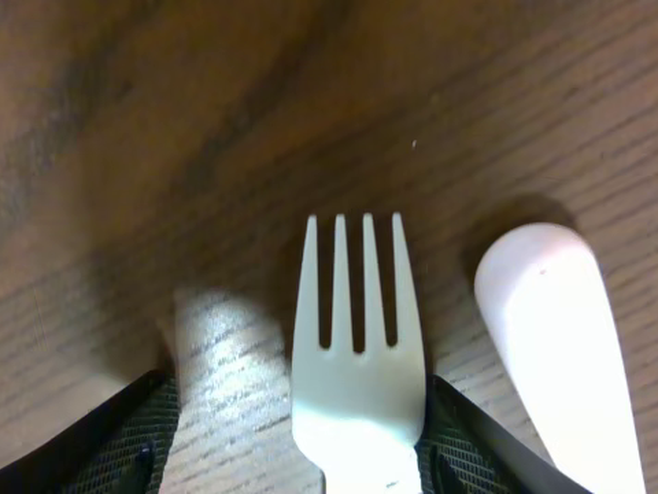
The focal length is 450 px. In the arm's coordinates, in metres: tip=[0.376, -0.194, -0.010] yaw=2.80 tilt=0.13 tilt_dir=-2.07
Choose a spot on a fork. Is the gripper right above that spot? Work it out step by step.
Fork: pixel (358, 391)
Going straight down, the gripper lands at: (291, 408)
Error right in the picture: about 0.012 m
Error up in the picture: about 0.010 m
Picture right, in the arm's axes = (cos(yaw), sin(yaw)) = (cos(2.80), sin(2.80)) = (-0.942, 0.335)
Picture up, in the arm's axes = (-sin(yaw), cos(yaw)) = (-0.335, -0.942)
Move = error right * picture right + error up * picture up = 0.012 * (-0.942, 0.335) + 0.010 * (-0.335, -0.942) = (-0.015, -0.005) m
Goal = tip + move = (0.376, -0.194) + (-0.015, -0.005) = (0.361, -0.199) m
Length of the move = sqrt((-0.015)^2 + (-0.005)^2) = 0.016 m
Lined up (within 0.02 m)? 0.016 < 0.02, so yes
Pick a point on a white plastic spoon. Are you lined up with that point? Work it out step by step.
White plastic spoon: pixel (540, 294)
Going straight down, the gripper lands at: (291, 408)
Error right in the picture: about 0.044 m
Error up in the picture: about 0.029 m
Picture right, in the arm's axes = (cos(yaw), sin(yaw)) = (cos(2.80), sin(2.80)) = (-0.942, 0.335)
Picture up, in the arm's axes = (-sin(yaw), cos(yaw)) = (-0.335, -0.942)
Move = error right * picture right + error up * picture up = 0.044 * (-0.942, 0.335) + 0.029 * (-0.335, -0.942) = (-0.051, -0.013) m
Goal = tip + move = (0.376, -0.194) + (-0.051, -0.013) = (0.325, -0.207) m
Length of the move = sqrt((-0.051)^2 + (-0.013)^2) = 0.053 m
Lined up (within 0.02 m)? 0.053 >= 0.02, so no
